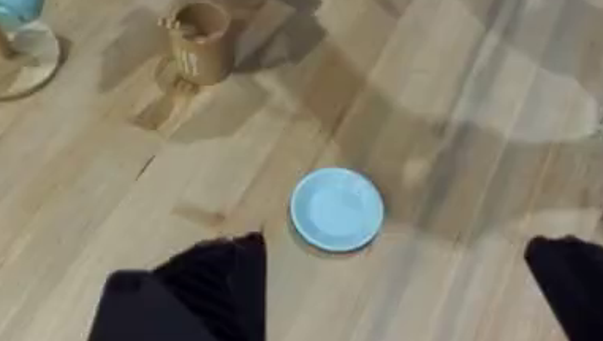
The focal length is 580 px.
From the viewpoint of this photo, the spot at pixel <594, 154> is 551 millimetres away.
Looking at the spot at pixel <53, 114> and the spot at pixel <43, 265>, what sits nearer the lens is the spot at pixel <43, 265>.
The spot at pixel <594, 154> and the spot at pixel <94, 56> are 489 millimetres apart.
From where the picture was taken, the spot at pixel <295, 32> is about 609 millimetres away.
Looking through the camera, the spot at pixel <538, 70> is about 600 millimetres away.
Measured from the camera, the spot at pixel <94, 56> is 577 millimetres away.
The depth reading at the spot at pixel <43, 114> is 537 millimetres.
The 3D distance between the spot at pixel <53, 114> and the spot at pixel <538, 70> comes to 479 millimetres.
